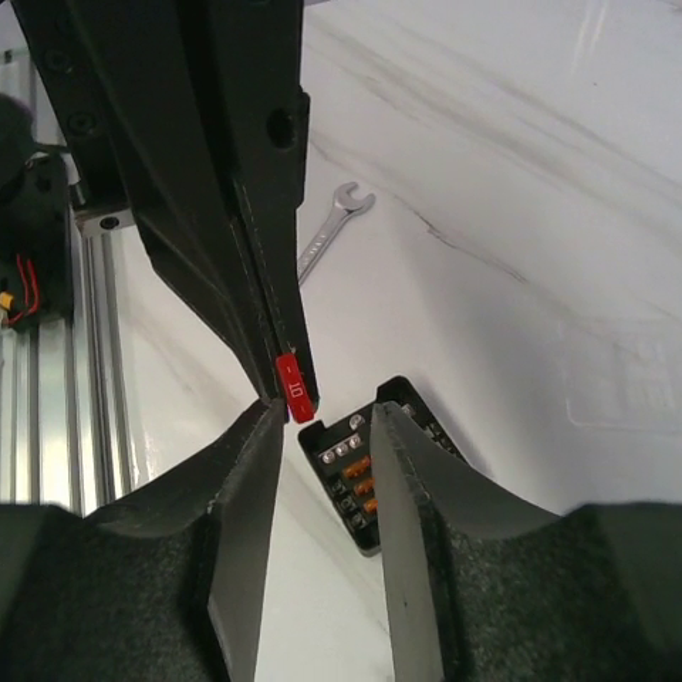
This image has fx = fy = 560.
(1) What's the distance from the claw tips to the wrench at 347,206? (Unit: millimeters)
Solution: 375 mm
